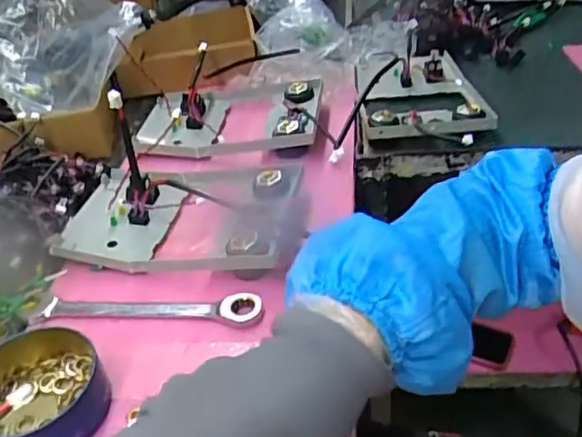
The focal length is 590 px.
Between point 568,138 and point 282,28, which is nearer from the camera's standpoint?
point 568,138

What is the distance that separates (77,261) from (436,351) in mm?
394

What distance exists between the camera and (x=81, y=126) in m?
0.716

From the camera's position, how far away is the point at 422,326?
0.959 ft

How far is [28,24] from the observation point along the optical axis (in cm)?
81.7

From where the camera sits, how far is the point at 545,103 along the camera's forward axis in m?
0.759

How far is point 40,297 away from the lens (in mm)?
545

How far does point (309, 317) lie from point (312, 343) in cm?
1.8

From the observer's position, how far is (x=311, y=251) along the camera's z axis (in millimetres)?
342

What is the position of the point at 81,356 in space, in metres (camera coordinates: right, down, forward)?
(-0.167, 0.111, 0.473)

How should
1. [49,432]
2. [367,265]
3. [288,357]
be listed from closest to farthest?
[288,357], [367,265], [49,432]

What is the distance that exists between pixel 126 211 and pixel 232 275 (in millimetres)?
160

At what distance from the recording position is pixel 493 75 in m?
0.844

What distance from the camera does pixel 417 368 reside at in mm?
306

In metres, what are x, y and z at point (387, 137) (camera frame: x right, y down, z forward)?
(0.114, -0.095, 0.693)

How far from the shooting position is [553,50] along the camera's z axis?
88.4 centimetres

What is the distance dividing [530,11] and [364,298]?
2.926 ft

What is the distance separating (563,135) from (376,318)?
1.728 ft

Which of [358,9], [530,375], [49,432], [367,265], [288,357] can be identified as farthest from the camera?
[358,9]

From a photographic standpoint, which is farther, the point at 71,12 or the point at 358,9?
the point at 358,9

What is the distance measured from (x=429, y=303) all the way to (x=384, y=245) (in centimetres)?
3.7

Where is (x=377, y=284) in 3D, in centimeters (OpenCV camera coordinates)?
(4.4, 3.4, 30.1)
